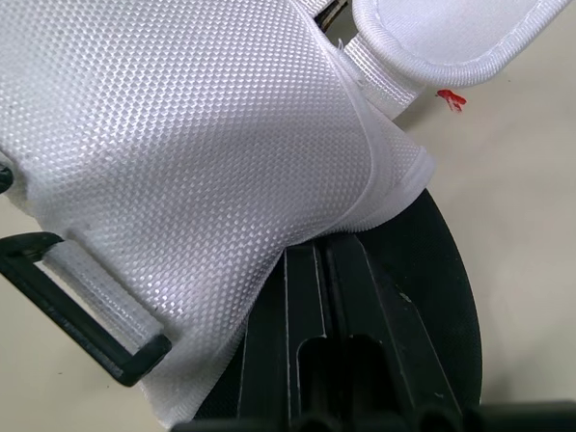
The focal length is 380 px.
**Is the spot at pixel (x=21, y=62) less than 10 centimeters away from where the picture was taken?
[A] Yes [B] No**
A

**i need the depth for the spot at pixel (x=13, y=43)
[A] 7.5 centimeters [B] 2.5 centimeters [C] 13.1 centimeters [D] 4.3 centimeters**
A

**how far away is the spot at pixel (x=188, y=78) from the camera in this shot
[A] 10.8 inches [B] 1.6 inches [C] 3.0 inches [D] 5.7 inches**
C

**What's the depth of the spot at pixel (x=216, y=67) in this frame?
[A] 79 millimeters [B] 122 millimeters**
A

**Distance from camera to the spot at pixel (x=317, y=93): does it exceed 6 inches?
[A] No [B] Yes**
A

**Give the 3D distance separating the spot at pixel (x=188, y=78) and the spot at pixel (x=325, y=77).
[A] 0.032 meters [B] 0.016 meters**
A

